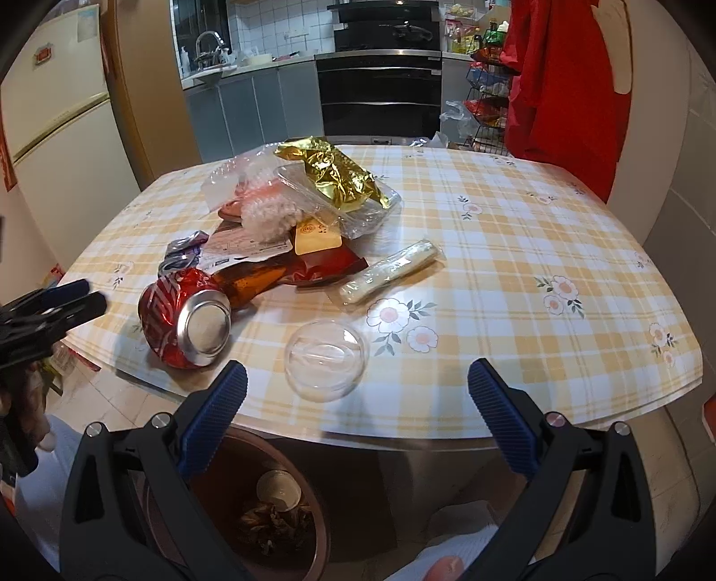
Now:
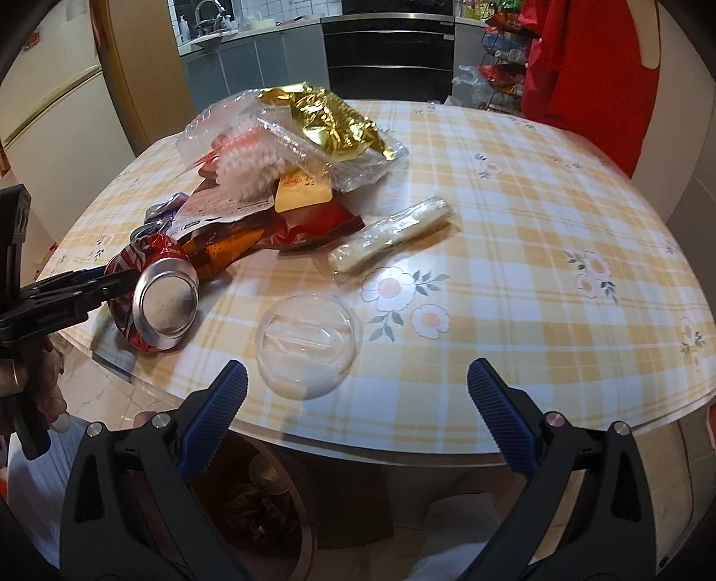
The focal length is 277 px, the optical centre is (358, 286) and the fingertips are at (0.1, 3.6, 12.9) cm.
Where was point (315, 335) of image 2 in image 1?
[333, 352]
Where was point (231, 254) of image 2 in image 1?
[256, 288]
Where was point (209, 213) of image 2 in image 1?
[234, 252]
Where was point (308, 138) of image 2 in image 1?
[320, 192]
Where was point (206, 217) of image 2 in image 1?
[234, 256]
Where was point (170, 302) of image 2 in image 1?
[210, 326]
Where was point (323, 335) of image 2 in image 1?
[338, 352]
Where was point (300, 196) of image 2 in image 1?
[316, 242]
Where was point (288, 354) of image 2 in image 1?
[311, 367]
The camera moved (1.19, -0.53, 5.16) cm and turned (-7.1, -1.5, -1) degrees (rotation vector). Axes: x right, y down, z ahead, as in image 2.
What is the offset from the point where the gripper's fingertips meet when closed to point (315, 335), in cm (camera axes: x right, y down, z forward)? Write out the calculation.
Match in image 1: (333, 352)
Lens distortion: small
Corrected for the turn = (333, 352) rotated by (7.1, 1.5, 1) degrees = (340, 316)
Parallax in x = 340 − 315 = 25 px
Pixels from centre = 340 − 358 = -18 px
Depth = (focal length × move right − pixels from centre × move ahead) / parallax = (277 × 1.19 − (-18) × 5.16) / 25 = (329.63 − (-92.88)) / 25 = 422.51 / 25 = 16.9 cm
Right of the camera = (x − centre x) × depth / focal length = (315 − 358) × 16.9 / 277 = -2.6 cm
Down from the camera = (y − centre y) × depth / focal length = (335 − 286) × 16.9 / 277 = 3.0 cm
From the fingertips = (right, down, depth) − fingertips = (-2.6, 3.0, 16.9) − (0.1, 3.6, 12.9) = (-2.7, -0.6, 4.0) cm
Would closing now pinch that exact spot? no
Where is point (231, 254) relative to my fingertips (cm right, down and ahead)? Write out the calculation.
Match in image 1: (256, 288)
Lens distortion: too large to triangulate
Depth ≈ 21.7 cm
Right of the camera ≈ -10.9 cm
Down from the camera ≈ -2.7 cm
From the fingertips = (right, down, depth) − fingertips = (-10.9, -2.7, 21.7) − (0.1, 3.6, 12.9) = (-11.0, -6.3, 8.8) cm
Would closing now pinch that exact spot? no
